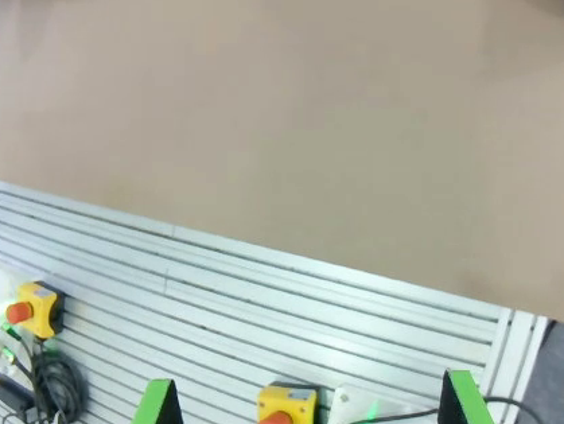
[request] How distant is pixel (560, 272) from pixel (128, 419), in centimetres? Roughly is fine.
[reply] About 72 centimeters.
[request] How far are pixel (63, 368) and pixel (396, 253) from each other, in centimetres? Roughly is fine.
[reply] About 66 centimeters.
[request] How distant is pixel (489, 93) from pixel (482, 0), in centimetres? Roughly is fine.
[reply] About 9 centimeters.
